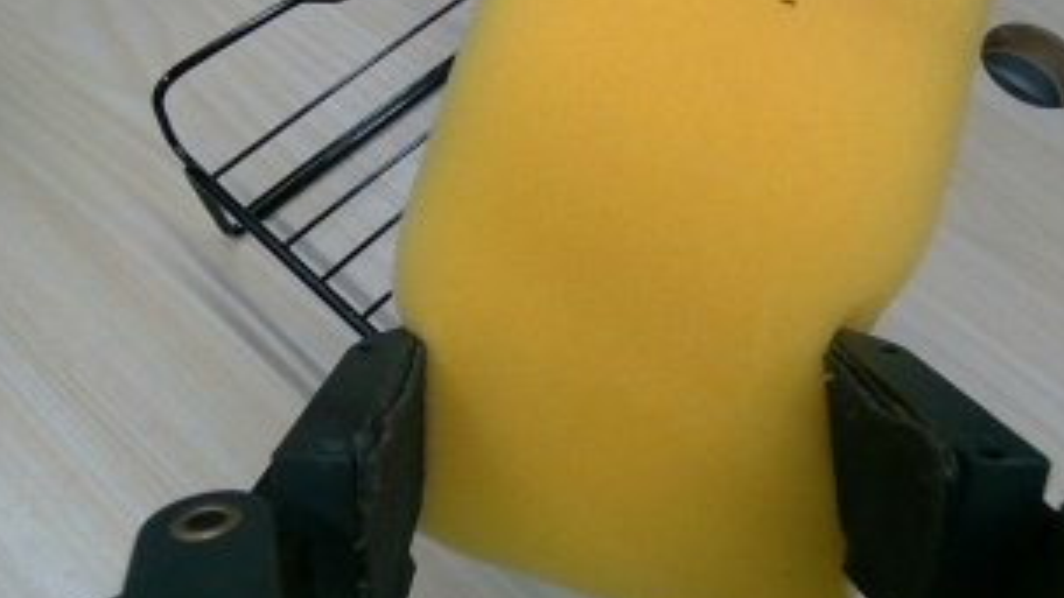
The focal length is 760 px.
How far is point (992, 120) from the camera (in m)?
0.322
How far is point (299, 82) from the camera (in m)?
0.298
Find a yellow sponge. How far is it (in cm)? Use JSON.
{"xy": [680, 187], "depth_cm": 9.6}
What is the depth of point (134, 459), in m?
0.234
